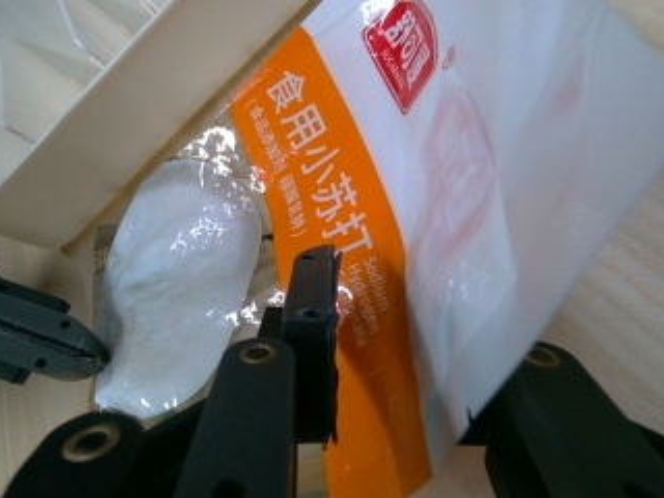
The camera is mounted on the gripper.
Prompt: Depth of pixel (260, 449) from the viewer?
Response: 51 millimeters

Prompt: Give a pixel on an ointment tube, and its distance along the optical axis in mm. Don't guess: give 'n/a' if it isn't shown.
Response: n/a

Prompt: What's the z-distance of pixel (86, 208) from the camera?
Response: 233 millimeters

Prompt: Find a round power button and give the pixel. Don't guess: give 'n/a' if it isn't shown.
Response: n/a

